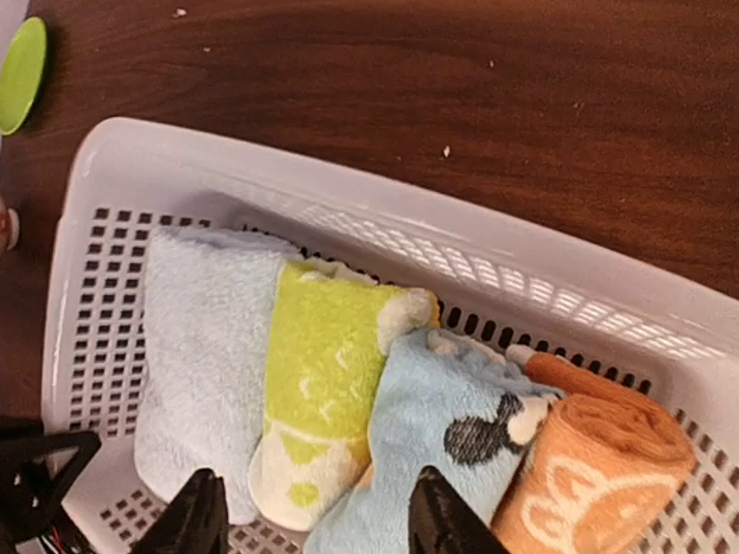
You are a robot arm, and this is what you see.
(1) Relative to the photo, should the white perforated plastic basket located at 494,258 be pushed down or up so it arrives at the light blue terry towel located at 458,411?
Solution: down
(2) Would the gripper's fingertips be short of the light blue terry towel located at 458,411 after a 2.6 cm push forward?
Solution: yes
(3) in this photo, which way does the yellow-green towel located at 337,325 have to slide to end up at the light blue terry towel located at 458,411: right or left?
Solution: right
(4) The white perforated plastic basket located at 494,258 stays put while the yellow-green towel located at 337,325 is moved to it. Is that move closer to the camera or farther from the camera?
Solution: closer
